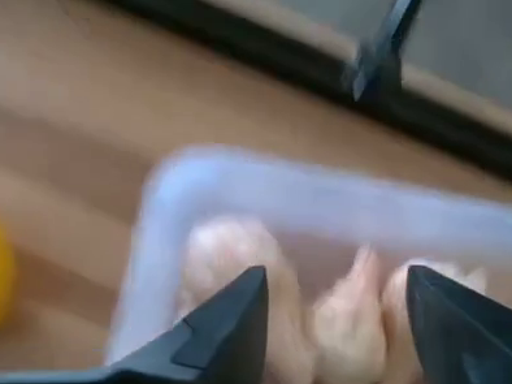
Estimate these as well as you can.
Please tell me the depth of the whitish basket seen at (205,185) as seen from the camera. Answer: 137 mm
For alignment with the whitish basket seen at (205,185), is a rightward move of the end effector required? Write 1 for yes and 0 for no. Answer: 0
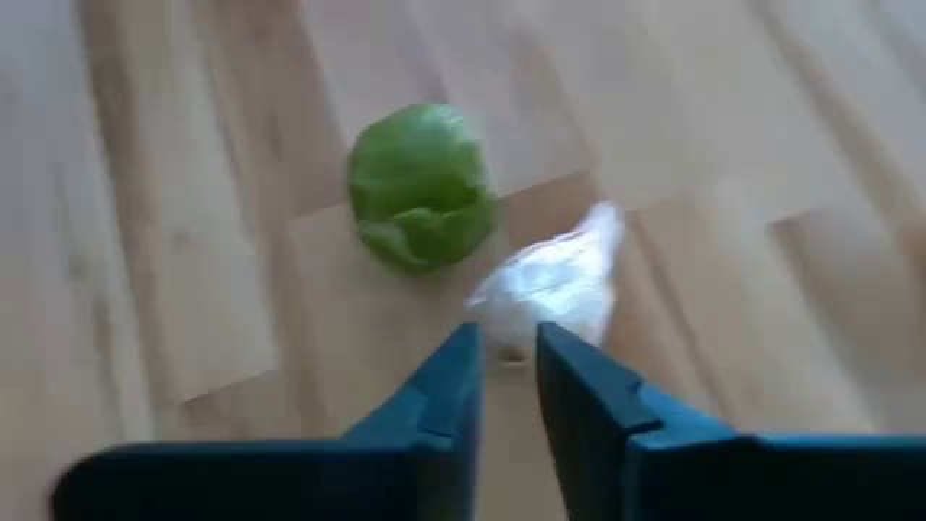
Please tell me the depth of the green fruit seen at (421,185) as seen from the camera. Answer: 130 mm
For alignment with the white garlic bulb seen at (547,287), is a rightward move of the end effector required? Write 1 for yes and 0 for no. Answer: 1
